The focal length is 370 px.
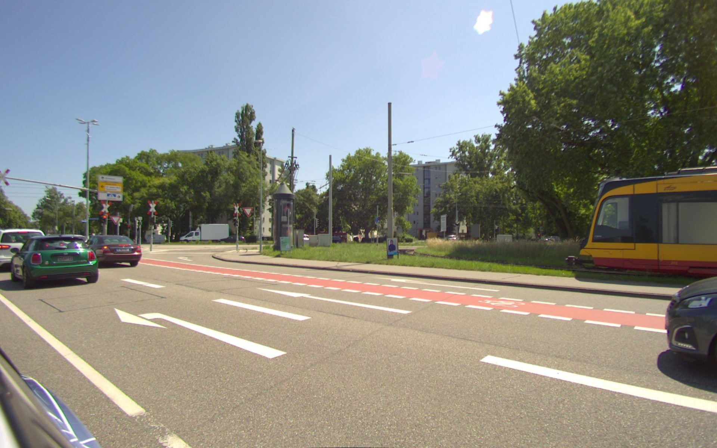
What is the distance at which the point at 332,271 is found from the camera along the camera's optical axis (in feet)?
55.2

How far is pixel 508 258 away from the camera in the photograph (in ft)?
65.3

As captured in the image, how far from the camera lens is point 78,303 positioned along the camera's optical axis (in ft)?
26.2

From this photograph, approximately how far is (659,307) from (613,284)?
132 inches

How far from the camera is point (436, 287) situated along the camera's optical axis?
433 inches

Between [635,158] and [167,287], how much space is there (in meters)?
28.1

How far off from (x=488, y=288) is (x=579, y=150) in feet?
61.4

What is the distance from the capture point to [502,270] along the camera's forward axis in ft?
47.1

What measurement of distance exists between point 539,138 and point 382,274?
17266 millimetres

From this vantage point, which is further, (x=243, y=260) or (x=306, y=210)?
(x=306, y=210)

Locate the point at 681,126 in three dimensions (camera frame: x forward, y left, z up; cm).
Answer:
(2043, -1803, 511)

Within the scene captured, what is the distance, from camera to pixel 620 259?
12526 mm

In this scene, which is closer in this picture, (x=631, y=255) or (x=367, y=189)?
(x=631, y=255)

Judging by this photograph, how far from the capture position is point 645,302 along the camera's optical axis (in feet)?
27.8

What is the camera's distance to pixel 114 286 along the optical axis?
10494 mm

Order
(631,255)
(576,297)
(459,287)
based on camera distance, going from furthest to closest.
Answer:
(631,255) > (459,287) > (576,297)

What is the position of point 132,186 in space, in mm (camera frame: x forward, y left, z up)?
(70313, 41698, 6604)

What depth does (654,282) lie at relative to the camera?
11274 mm

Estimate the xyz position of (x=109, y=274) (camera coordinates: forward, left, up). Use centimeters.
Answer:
(1390, 909, -188)

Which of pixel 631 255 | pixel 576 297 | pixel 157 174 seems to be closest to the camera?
pixel 576 297

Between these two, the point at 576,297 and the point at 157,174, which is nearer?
the point at 576,297

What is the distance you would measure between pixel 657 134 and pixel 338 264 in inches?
775

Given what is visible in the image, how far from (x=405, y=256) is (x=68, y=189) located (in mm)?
28746
